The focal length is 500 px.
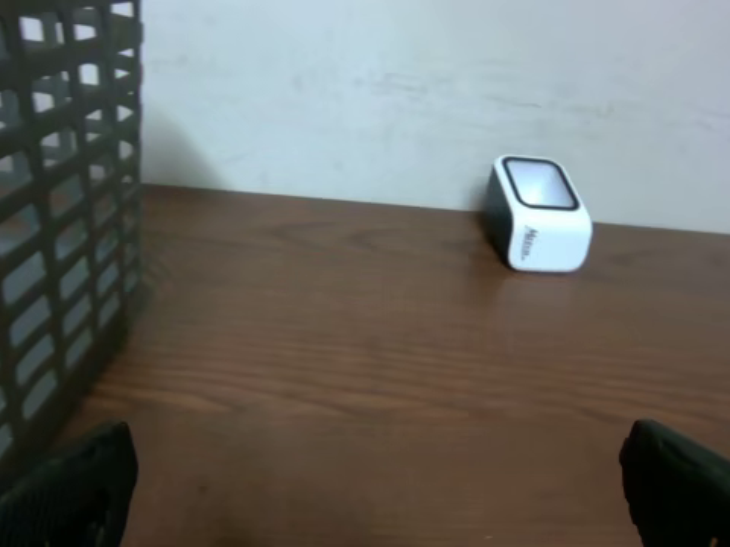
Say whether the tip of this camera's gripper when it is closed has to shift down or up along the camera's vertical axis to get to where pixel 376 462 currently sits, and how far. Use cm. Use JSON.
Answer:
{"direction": "down", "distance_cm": 7.9}

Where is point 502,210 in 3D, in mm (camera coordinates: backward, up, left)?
(-522, 67, -146)

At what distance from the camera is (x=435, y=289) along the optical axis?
46.9 cm

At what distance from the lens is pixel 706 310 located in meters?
0.489

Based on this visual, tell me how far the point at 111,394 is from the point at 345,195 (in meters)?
0.380

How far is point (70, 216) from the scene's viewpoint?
24.0 centimetres

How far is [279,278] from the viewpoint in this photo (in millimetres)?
457

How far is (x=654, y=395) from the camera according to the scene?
14.57 inches

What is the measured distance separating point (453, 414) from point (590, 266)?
30.2cm

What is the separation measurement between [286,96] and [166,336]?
31.7 cm

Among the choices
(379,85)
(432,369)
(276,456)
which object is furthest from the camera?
(379,85)

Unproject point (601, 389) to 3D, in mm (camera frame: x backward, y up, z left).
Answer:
(-371, -89, -180)

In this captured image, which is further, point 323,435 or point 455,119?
point 455,119

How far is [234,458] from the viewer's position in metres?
0.287

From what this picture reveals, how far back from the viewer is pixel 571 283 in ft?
1.669

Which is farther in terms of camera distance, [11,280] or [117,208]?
[117,208]

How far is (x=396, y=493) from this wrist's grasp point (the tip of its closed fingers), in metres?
0.204

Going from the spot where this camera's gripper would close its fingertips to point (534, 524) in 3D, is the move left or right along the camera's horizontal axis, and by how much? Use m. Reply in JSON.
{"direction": "right", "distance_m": 0.093}

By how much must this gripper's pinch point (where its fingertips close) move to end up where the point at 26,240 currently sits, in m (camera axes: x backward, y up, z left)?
(-0.112, 0.048, 0.142)

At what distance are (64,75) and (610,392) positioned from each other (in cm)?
39.6

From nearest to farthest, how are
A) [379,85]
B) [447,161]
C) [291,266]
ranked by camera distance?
[291,266] < [379,85] < [447,161]

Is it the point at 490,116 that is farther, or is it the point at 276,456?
the point at 490,116

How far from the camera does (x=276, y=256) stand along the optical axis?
49.2 cm

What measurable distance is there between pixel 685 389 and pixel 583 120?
34.4cm

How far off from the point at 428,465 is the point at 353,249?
0.270m

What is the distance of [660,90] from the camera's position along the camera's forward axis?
0.571 m

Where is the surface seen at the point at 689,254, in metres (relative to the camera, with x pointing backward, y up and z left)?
(-0.601, 0.024, -0.404)
